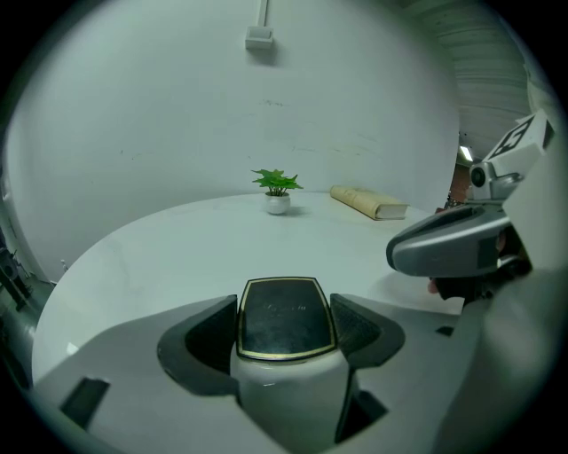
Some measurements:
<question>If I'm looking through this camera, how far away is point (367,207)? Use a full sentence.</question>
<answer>Judging by eye, point (367,207) is 31.8cm from the camera.</answer>
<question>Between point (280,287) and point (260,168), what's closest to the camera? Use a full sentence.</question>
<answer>In the depth comparison of point (280,287) and point (260,168), the closer one is point (280,287).</answer>
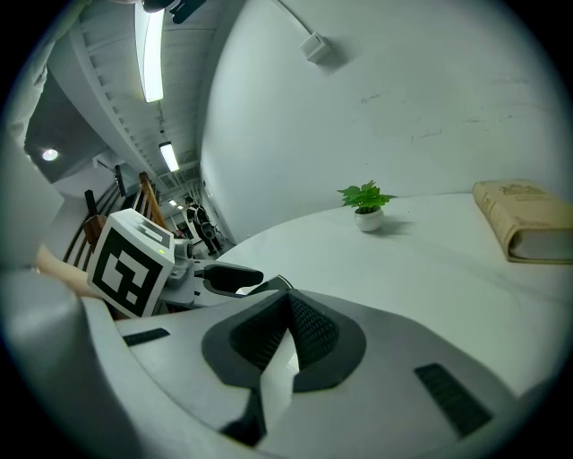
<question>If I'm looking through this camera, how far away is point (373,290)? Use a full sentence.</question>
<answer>Judging by eye, point (373,290) is 14.2cm from the camera.</answer>
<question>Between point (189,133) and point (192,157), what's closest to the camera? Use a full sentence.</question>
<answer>In the depth comparison of point (189,133) and point (192,157), the closer one is point (189,133).</answer>
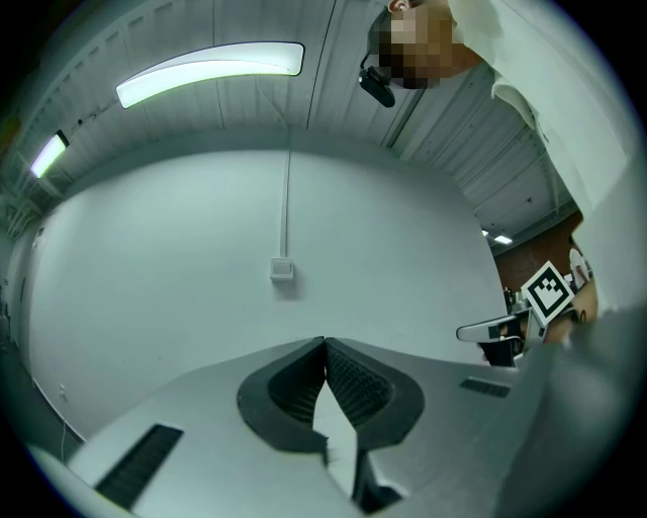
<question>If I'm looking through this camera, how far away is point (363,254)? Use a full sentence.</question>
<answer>Judging by eye, point (363,254) is 72.4cm from the camera.</answer>
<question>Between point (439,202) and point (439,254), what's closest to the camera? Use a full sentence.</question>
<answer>In the depth comparison of point (439,202) and point (439,254), the closer one is point (439,254).</answer>
